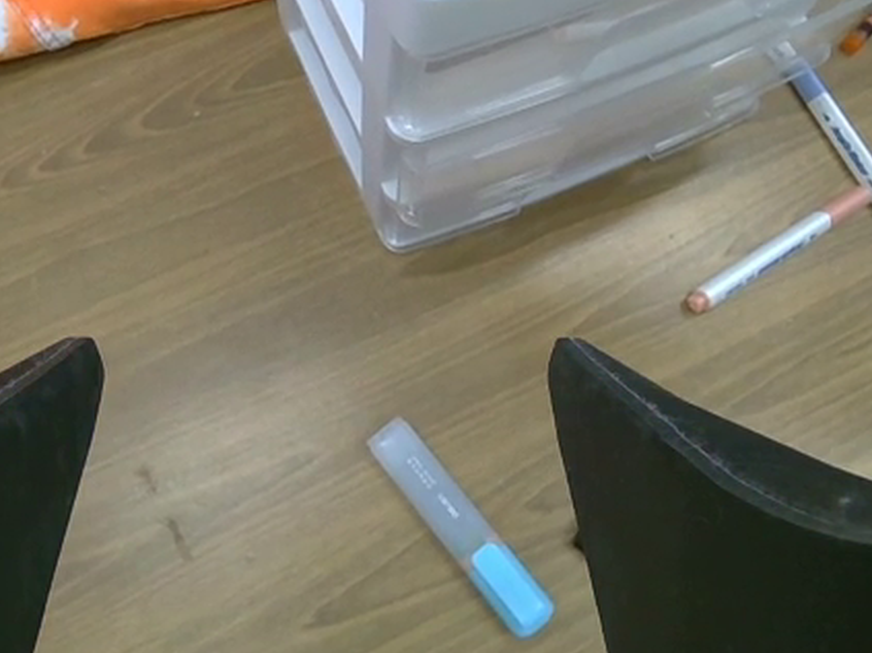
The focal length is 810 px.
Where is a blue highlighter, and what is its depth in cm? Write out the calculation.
Pixel: (444, 507)
Opposite edges: (381, 429), (541, 628)
Apparent size = sqrt((541 - 381)^2 + (628 - 429)^2) = 255 px
True size ≈ 11.8 cm
Distance = focal length * true size / apparent size = 810 * 11.8 / 255 = 37.5 cm
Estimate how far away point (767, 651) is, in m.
0.074
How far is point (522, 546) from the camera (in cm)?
39.7
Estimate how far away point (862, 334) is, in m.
0.428
